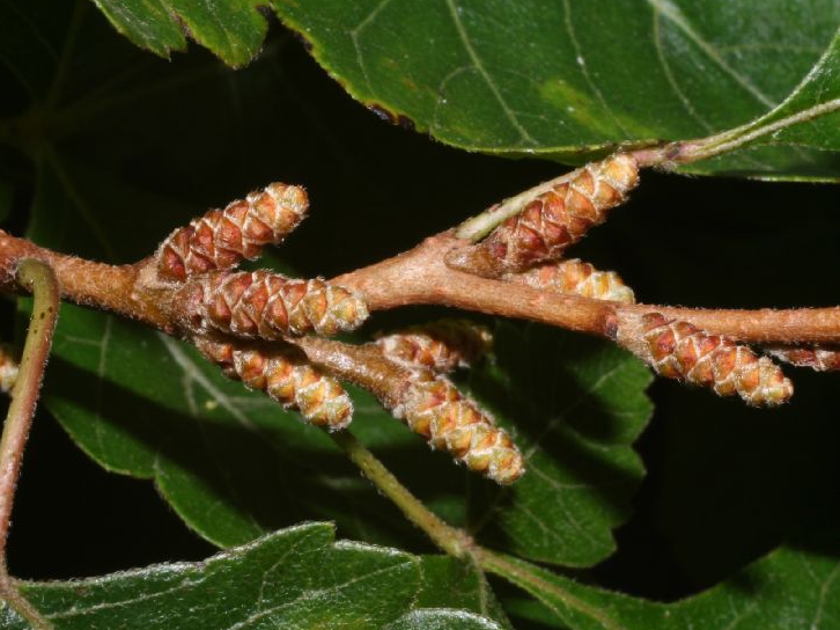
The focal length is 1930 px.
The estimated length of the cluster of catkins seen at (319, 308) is 2.7cm.
